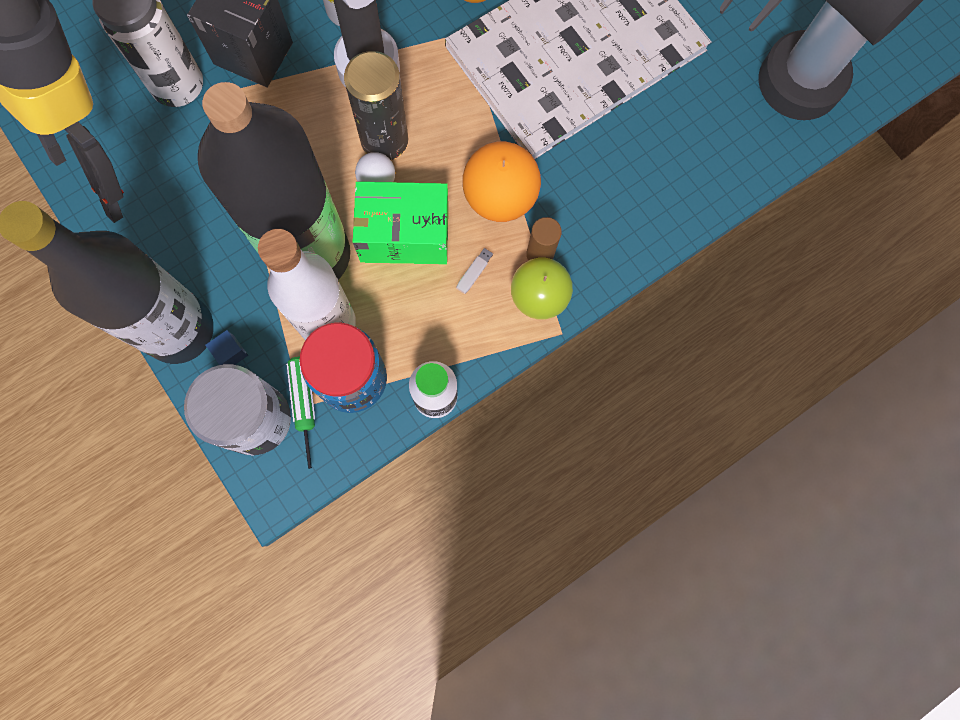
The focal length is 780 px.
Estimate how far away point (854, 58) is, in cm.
91.1
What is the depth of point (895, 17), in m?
0.707
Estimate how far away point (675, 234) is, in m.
0.862
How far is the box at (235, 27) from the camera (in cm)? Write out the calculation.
Actual size: about 11.0 cm
Endpoints: (191, 8), (287, 50)
Size in the image = sqrt((287 - 191)^2 + (50 - 8)^2) = 105 px
Depth = focal length * actual size / size in the image = 780 * 11.0 / 105 = 81.7 cm
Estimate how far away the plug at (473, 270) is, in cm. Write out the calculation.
Actual size: about 5.3 cm
Endpoints: (460, 290), (488, 251)
Size in the image = sqrt((488 - 460)^2 + (290 - 251)^2) = 48 px
Depth = focal length * actual size / size in the image = 780 * 5.3 / 48 = 86.1 cm
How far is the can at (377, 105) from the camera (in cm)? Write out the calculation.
Actual size: about 5.0 cm
Endpoints: (353, 112), (402, 99)
Size in the image = sqrt((402 - 353)^2 + (112 - 99)^2) = 51 px
Depth = focal length * actual size / size in the image = 780 * 5.0 / 51 = 76.5 cm
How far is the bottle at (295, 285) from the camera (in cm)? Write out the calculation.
Actual size: about 5.8 cm
Endpoints: (271, 298), (331, 268)
Size in the image = sqrt((331 - 271)^2 + (298 - 268)^2) = 67 px
Depth = focal length * actual size / size in the image = 780 * 5.8 / 67 = 67.5 cm
